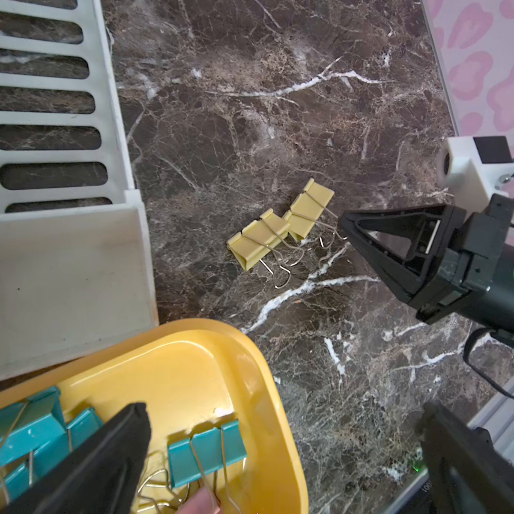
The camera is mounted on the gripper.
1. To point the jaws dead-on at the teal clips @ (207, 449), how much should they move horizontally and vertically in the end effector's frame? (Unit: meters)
0.054 m to the left / 0.119 m down.
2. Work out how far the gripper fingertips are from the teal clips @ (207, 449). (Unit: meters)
0.144 m.
